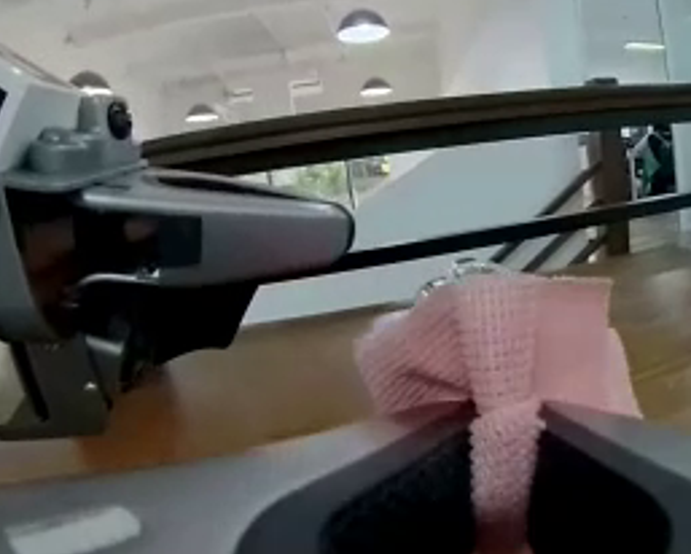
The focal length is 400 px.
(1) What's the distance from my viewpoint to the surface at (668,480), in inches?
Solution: 2.2 inches
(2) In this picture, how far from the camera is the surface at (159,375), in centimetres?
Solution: 53.5 centimetres
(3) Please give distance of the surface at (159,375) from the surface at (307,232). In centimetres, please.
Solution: 44.8 centimetres
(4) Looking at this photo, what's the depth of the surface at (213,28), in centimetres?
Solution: 589.9 centimetres
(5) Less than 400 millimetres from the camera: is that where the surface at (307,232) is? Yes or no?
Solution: yes
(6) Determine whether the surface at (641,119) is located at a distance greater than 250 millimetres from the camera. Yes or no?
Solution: yes
